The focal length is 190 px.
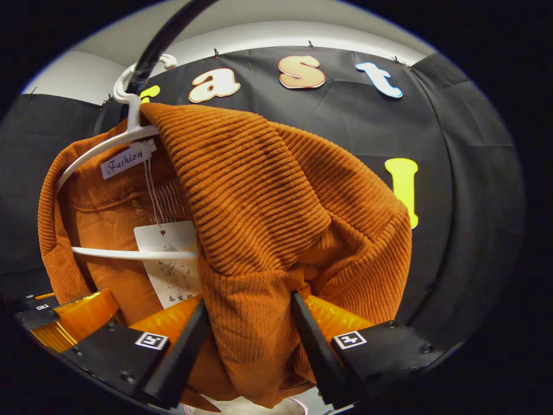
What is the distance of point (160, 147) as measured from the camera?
0.332ft

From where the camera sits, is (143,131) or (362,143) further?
(362,143)

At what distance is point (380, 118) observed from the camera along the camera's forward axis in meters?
0.556

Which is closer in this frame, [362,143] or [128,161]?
[128,161]

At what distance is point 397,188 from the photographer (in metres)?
0.551

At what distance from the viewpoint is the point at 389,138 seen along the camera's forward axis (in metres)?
0.554

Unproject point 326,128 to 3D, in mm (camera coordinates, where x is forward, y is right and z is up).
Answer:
(574, 183, 313)

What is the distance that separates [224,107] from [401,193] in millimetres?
749

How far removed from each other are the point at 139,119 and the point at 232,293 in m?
0.142

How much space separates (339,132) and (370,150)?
0.128 meters

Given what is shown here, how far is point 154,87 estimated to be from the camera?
23.18 inches

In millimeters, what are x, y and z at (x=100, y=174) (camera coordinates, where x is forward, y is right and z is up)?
(93, -139, 33)

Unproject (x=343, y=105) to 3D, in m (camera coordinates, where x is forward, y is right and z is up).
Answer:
(0.568, 0.270, 0.441)

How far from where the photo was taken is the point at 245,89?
0.586 metres

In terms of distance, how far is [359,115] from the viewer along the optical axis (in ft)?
1.852

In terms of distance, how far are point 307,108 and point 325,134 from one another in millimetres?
139

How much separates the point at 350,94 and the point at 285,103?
0.929ft

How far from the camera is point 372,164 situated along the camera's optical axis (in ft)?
1.824

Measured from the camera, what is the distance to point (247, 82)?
0.584 metres

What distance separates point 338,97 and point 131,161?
741 mm

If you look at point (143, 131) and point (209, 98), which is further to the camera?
point (209, 98)
